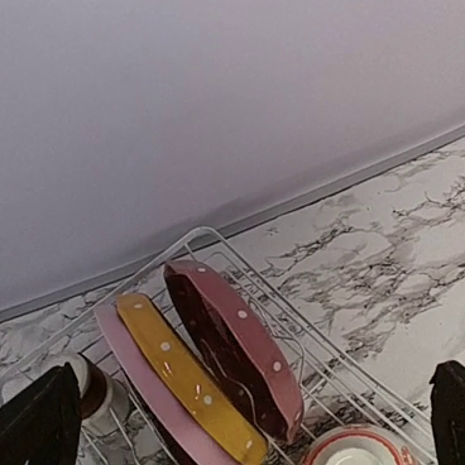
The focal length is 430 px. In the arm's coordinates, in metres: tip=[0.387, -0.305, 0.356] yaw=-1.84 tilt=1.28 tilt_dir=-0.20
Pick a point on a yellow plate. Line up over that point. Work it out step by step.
Yellow plate: pixel (186, 379)
Where the gripper would land: below the picture
Error right in the picture ≈ -0.084 m
Error up in the picture ≈ 0.071 m
Picture right, in the arm's axes = (cos(yaw), sin(yaw)) = (cos(-1.84), sin(-1.84)) = (-0.266, -0.964)
Picture up, in the arm's axes = (-sin(yaw), cos(yaw)) = (0.964, -0.266)
Move = error right × picture right + error up × picture up = -0.084 × (-0.266, -0.964) + 0.071 × (0.964, -0.266) = (0.091, 0.062) m
New position = tip + move = (0.387, -0.305) + (0.091, 0.062) = (0.478, -0.243) m
Length of the move = √(0.091² + 0.062²) = 0.110 m
Lined up to begin with (within 0.02 m)? 0.110 ≥ 0.02, so no
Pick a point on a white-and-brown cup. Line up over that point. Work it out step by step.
White-and-brown cup: pixel (91, 392)
Where the gripper would land: below the picture
Error right in the picture ≈ -0.221 m
Error up in the picture ≈ 0.096 m
Picture right, in the arm's axes = (cos(yaw), sin(yaw)) = (cos(-1.84), sin(-1.84)) = (-0.266, -0.964)
Picture up, in the arm's axes = (-sin(yaw), cos(yaw)) = (0.964, -0.266)
Move = error right × picture right + error up × picture up = -0.221 × (-0.266, -0.964) + 0.096 × (0.964, -0.266) = (0.151, 0.188) m
New position = tip + move = (0.387, -0.305) + (0.151, 0.188) = (0.538, -0.117) m
Length of the move = √(0.151² + 0.188²) = 0.241 m
Lined up to begin with (within 0.02 m)? 0.241 ≥ 0.02, so no
